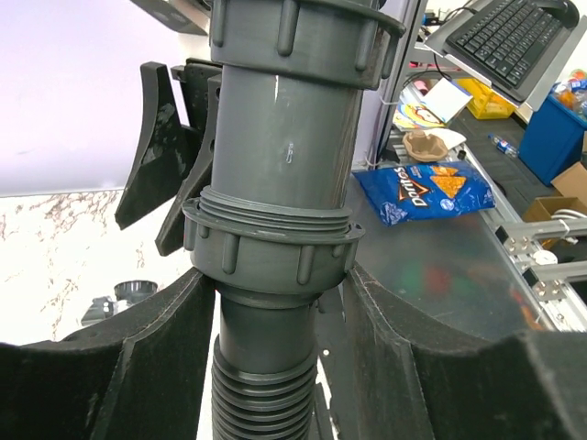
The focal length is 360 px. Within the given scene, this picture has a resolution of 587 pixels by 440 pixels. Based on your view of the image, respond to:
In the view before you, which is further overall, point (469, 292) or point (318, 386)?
point (469, 292)

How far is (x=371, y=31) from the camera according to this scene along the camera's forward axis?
0.10 m

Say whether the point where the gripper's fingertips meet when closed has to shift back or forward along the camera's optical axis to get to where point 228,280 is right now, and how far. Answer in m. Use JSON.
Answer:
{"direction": "back", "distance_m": 0.033}

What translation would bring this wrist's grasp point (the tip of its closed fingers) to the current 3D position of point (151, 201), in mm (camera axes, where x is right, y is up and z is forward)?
(-108, 37, 135)

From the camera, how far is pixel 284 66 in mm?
99

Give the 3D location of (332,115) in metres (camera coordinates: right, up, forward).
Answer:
(0.011, 0.033, 0.108)

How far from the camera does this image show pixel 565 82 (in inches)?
76.13

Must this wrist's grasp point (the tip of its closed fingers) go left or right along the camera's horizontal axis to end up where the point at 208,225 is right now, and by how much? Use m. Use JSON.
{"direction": "left", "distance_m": 0.021}

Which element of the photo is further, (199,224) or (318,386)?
(318,386)

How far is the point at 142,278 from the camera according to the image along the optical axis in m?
0.66

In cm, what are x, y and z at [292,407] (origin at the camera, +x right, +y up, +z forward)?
(-0.1, -7.0, 13.6)

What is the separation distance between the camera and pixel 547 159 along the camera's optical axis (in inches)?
82.80

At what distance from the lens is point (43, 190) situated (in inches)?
32.58

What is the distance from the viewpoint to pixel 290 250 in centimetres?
11.2

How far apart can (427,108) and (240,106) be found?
1.13 metres

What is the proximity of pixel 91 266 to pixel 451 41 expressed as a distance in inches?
28.59

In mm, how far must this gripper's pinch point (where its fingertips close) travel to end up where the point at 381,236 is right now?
641

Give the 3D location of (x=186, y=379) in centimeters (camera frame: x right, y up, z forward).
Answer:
(-3.2, -4.5, 10.4)

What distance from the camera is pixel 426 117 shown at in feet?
3.51

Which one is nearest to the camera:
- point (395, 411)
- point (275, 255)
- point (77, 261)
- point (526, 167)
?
point (395, 411)

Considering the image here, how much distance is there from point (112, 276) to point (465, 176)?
31.01 inches

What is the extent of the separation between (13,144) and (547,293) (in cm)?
111.3

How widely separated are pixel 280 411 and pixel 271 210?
3.07 inches

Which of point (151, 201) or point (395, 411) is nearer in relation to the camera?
point (395, 411)

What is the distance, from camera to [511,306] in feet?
2.20

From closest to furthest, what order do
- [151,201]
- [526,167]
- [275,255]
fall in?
1. [275,255]
2. [151,201]
3. [526,167]

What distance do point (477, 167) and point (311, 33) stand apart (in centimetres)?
94.7
